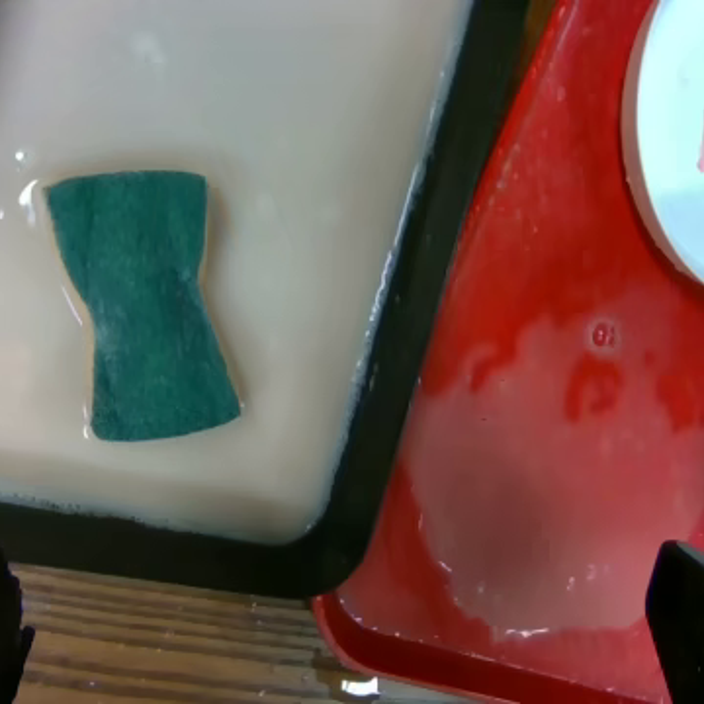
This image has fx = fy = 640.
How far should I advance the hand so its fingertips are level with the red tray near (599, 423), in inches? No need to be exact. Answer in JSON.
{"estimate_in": 8}
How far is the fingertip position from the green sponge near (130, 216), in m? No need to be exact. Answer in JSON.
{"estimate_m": 0.17}
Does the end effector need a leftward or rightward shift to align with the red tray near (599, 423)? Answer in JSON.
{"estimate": "right"}
